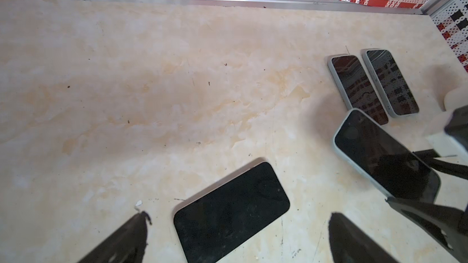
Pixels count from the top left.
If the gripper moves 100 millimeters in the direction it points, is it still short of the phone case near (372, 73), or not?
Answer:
Yes
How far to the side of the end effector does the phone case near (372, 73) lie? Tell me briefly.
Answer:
Looks like 287 millimeters to the right.
